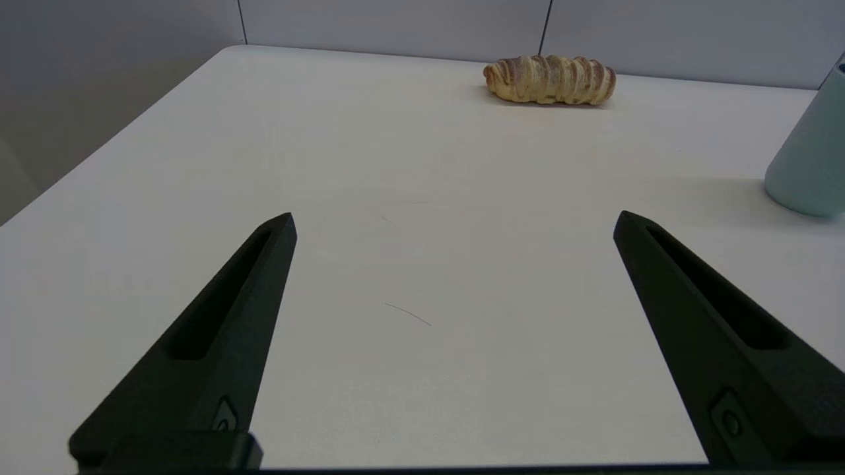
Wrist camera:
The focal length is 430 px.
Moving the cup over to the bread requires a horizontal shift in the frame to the left.
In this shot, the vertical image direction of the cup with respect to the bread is down.
